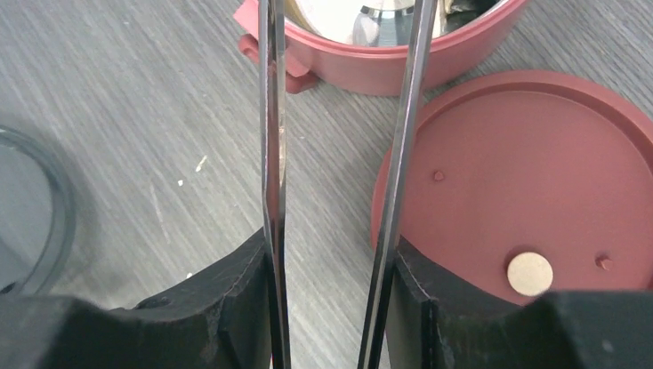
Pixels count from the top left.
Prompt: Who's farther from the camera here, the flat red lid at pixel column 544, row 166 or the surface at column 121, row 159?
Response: The surface at column 121, row 159.

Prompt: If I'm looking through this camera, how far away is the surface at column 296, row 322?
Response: 21.8 centimeters.

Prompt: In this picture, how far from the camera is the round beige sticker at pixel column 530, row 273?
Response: 18.4 centimeters.

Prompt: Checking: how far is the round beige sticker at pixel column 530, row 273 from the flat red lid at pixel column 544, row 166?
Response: 5.3 centimeters.

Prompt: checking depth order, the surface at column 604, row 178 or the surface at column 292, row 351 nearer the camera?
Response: The surface at column 604, row 178.

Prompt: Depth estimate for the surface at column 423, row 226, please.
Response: 20.0 centimeters.

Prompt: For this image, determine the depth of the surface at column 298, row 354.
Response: 21.8 centimeters.

